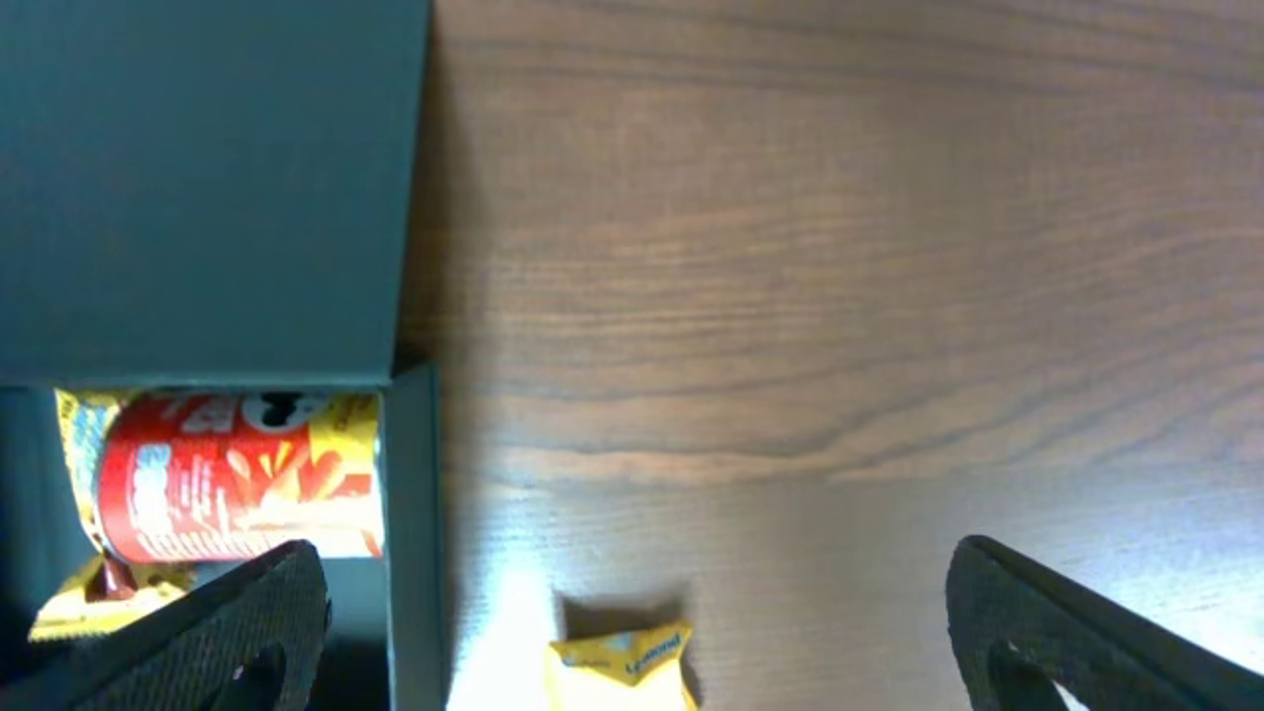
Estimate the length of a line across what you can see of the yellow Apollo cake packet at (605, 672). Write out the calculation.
Physical size ≈ 6.4 cm
Opposite edges: (545, 677), (681, 666)
Apparent size = √((681 − 545)² + (677 − 666)²) = 136 px
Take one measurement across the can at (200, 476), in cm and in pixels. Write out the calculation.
Physical size ≈ 9.8 cm
Opposite edges: (95, 478), (377, 473)
Apparent size = √((377 − 95)² + (478 − 473)²) = 282 px
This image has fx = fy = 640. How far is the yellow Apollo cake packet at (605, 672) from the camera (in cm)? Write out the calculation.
Distance from the camera = focal length × physical size / apparent size = 640 × 6.4 / 136 = 30.1 cm
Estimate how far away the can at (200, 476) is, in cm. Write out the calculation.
Distance from the camera = focal length × physical size / apparent size = 640 × 9.8 / 282 = 22.2 cm
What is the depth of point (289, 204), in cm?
23.7
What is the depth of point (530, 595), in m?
0.318
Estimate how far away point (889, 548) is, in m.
0.332
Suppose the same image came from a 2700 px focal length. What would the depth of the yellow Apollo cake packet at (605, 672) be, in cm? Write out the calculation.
Distance from the camera = focal length × physical size / apparent size = 2700 × 6.4 / 136 = 127.1 cm
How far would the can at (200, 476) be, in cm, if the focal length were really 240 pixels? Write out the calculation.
Distance from the camera = focal length × physical size / apparent size = 240 × 9.8 / 282 = 8.3 cm
